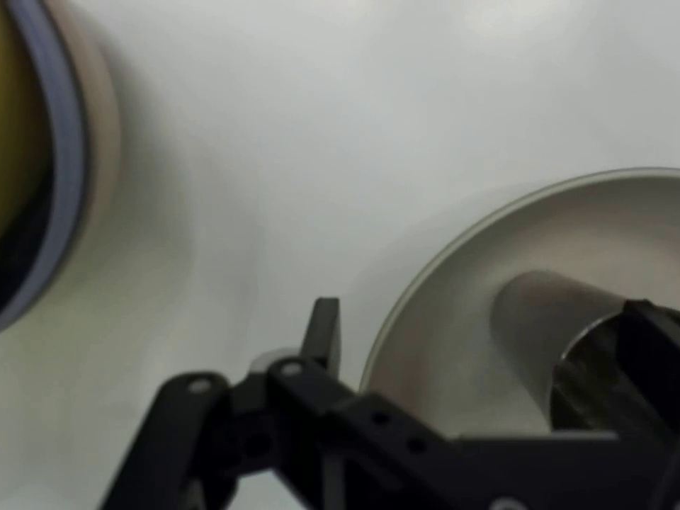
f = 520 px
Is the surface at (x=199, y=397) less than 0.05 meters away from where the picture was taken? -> no
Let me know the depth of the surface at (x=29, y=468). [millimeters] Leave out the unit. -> 270
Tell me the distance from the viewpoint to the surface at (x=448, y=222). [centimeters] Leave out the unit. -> 23.5
